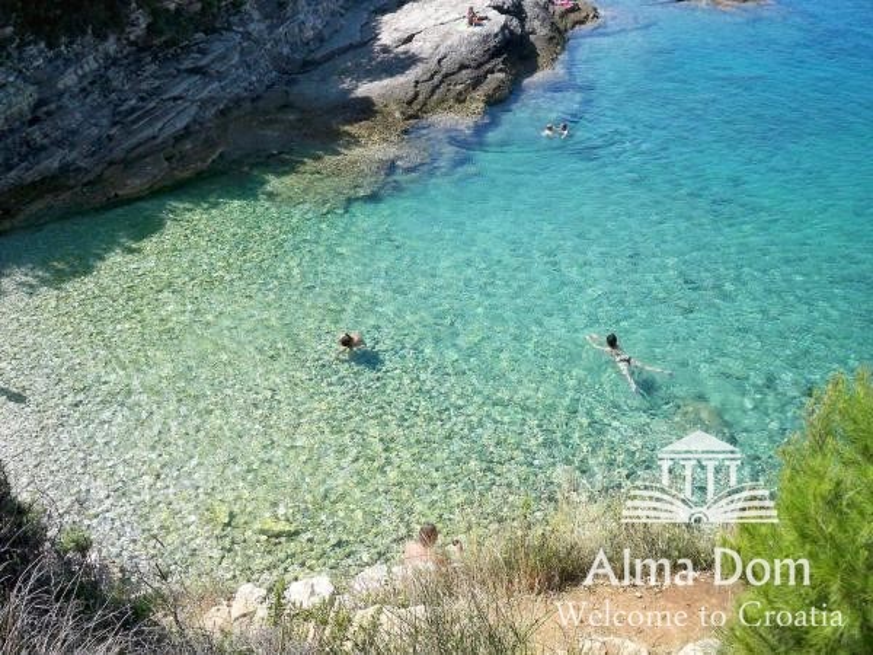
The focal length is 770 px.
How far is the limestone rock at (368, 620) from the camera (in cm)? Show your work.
Endpoints: (349, 631), (381, 605)
Real size ≈ 40.5 cm
Size in pixels = sqrt((381 - 349)^2 + (631 - 605)^2) = 41 px
Depth = focal length * real size / size in pixels = 770 * 40.5 / 41 = 760.6 cm
